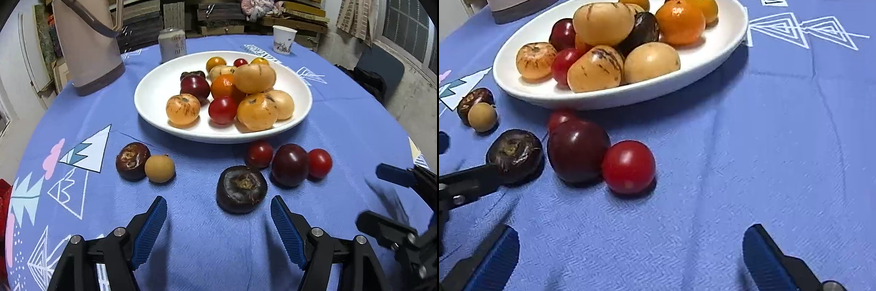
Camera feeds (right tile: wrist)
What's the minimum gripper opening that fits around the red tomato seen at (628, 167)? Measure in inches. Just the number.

1.2

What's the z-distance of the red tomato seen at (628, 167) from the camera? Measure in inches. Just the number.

6.3

